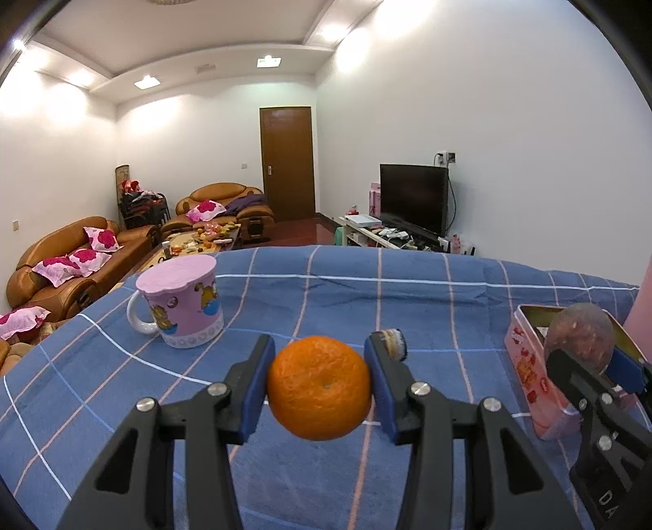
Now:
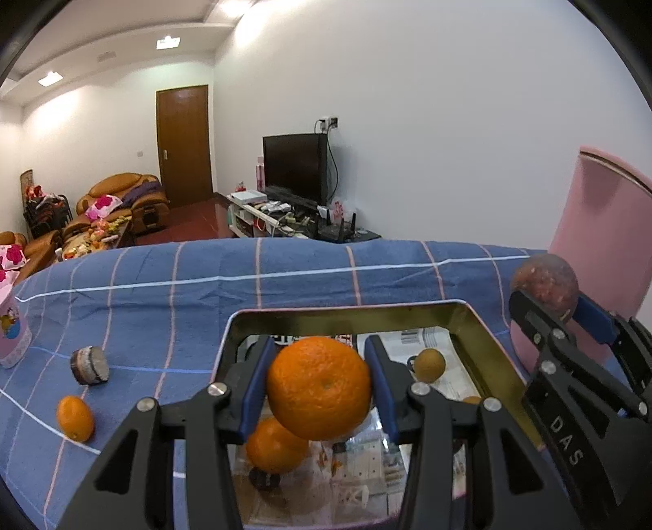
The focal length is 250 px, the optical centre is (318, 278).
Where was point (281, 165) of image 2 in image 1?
[399, 194]
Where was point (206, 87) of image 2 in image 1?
[309, 108]
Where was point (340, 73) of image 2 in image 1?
[456, 109]
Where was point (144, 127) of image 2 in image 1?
[248, 141]
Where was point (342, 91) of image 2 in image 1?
[458, 127]
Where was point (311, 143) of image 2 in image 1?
[432, 175]
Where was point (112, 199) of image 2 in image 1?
[216, 205]
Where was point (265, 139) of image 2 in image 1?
[383, 166]
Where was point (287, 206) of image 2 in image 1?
[406, 234]
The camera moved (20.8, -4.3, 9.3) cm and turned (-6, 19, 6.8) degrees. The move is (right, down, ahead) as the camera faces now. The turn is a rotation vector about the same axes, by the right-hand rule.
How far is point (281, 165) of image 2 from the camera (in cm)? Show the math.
In image 1: (399, 194)
Lens distortion: too large to triangulate
Estimated depth ≈ 168.8 cm
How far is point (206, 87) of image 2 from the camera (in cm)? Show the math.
In image 1: (309, 108)
Lens distortion: too large to triangulate
Estimated depth ≈ 294.1 cm
